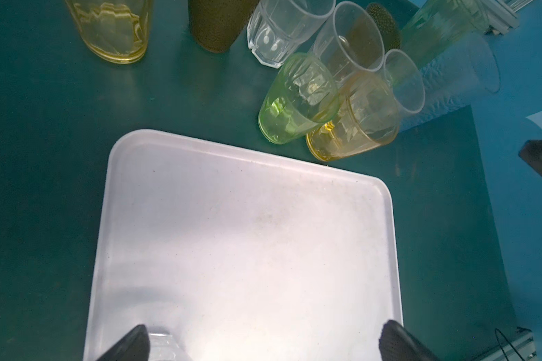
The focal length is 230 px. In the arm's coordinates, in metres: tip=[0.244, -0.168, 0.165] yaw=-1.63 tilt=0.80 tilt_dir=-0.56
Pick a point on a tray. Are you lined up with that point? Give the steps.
Tray: pixel (247, 252)
Where the gripper would land if lowered straight down: (194, 287)
Offset right in the image: about 0.056 m
Offset up in the image: about 0.031 m
Image right, in the arm's axes = (cos(yaw), sin(yaw)) = (cos(-1.63), sin(-1.63)) = (-0.059, -0.998)
Image up, in the arm's axes = (-sin(yaw), cos(yaw)) = (0.998, -0.059)
Move = offset right * image right + offset up * image up = 0.056 * (-0.059, -0.998) + 0.031 * (0.998, -0.059) = (0.028, -0.058) m
New position = tip + move = (0.244, -0.168) + (0.028, -0.058) = (0.272, -0.226) m
Distance to move = sqrt(0.028^2 + (-0.058)^2) = 0.064 m
Lined up (within 0.02 m)? 0.064 >= 0.02, so no
